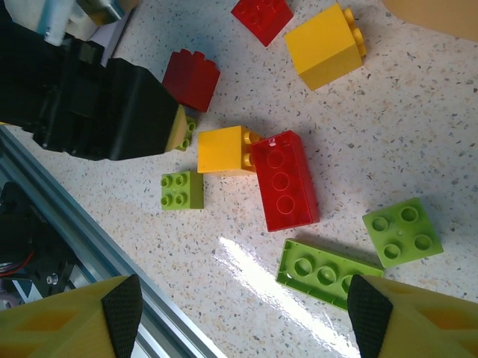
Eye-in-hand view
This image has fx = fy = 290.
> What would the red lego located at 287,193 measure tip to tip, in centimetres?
approximately 6.3 centimetres
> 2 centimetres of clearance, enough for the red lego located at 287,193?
no
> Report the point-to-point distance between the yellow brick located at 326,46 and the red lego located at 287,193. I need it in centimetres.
approximately 9.6 centimetres
